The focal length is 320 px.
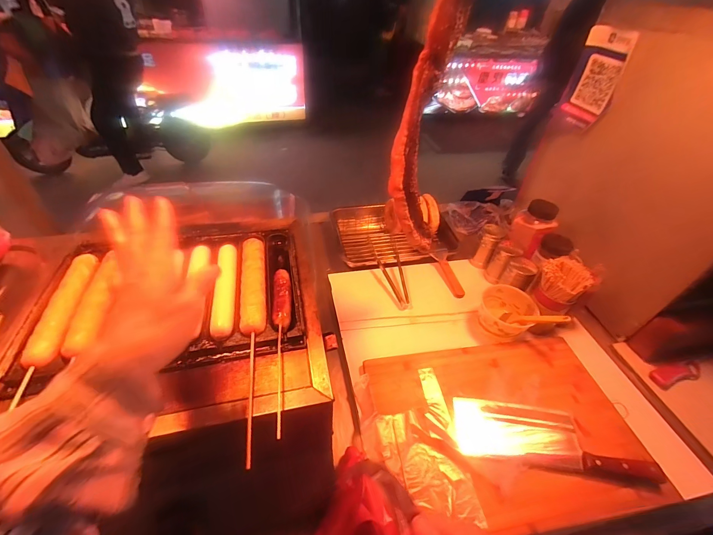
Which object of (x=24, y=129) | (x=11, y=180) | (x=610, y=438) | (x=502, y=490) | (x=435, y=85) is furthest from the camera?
(x=24, y=129)

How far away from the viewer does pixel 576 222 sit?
2.754ft

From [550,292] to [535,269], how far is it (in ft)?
0.336

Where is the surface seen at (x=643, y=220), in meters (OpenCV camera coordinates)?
(0.575, -0.094, 0.640)

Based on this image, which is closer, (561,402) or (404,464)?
(404,464)

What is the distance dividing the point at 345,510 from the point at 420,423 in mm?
183

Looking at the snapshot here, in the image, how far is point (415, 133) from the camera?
0.451m

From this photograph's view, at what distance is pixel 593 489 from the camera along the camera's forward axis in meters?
0.488

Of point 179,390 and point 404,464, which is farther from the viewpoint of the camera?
point 404,464

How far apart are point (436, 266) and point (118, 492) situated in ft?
2.528

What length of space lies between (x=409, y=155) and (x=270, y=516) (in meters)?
0.581

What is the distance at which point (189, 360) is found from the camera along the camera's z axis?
0.356 metres

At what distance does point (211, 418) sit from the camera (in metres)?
0.322

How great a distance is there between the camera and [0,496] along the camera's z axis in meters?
0.160

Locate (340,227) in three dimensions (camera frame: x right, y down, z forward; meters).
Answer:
(-0.048, -0.123, 0.977)

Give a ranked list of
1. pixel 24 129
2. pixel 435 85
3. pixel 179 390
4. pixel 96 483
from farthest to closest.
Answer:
1. pixel 24 129
2. pixel 435 85
3. pixel 179 390
4. pixel 96 483

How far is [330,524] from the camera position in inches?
17.44

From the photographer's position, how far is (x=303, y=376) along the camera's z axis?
35.9 centimetres

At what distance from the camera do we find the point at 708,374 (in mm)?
640

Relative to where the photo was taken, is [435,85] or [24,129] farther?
[24,129]

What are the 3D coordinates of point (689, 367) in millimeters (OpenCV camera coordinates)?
(666, 200, 639)

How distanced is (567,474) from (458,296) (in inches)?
15.74

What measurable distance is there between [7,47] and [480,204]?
8.438 ft
